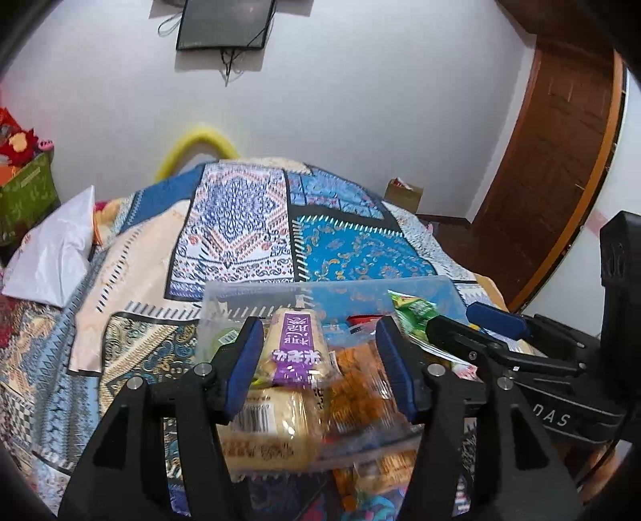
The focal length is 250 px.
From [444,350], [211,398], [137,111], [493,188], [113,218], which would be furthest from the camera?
[493,188]

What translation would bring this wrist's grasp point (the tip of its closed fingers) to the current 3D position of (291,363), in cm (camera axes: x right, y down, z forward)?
(-1.8, 2.8, 0.7)

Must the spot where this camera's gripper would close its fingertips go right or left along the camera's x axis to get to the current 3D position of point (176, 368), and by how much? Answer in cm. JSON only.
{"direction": "left", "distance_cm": 14.9}

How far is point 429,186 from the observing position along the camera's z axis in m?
1.615

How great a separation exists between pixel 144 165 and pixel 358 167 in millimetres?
1203

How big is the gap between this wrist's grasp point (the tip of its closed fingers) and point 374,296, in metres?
0.132

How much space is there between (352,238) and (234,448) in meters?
0.342

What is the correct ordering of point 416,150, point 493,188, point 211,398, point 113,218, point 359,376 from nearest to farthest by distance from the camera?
1. point 211,398
2. point 359,376
3. point 113,218
4. point 416,150
5. point 493,188

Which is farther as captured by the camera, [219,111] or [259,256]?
[219,111]

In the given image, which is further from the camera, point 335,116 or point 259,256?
point 335,116

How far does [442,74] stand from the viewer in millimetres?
1029

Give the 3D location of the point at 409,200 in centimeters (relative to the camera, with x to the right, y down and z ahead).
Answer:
(47.1, -30.9, 123.3)

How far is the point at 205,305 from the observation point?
0.185m

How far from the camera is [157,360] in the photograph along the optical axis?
20.7cm

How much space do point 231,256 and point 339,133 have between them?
1.119 m

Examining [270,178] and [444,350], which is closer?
[444,350]

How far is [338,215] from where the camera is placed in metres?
0.428

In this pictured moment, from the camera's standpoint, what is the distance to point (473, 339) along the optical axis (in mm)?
110

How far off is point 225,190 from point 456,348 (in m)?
0.392

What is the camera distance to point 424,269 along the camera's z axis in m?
0.369

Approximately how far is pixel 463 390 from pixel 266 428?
0.373 ft

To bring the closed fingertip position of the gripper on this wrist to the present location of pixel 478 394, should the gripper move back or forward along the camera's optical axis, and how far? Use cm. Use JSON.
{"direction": "back", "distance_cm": 6.8}

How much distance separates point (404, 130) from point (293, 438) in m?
1.533

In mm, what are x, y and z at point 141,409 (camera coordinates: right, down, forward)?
(-54, 45, 48)

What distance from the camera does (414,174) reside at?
4.966ft

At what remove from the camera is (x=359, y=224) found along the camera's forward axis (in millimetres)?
437

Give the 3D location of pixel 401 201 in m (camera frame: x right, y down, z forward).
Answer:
(0.429, -0.308, 1.248)
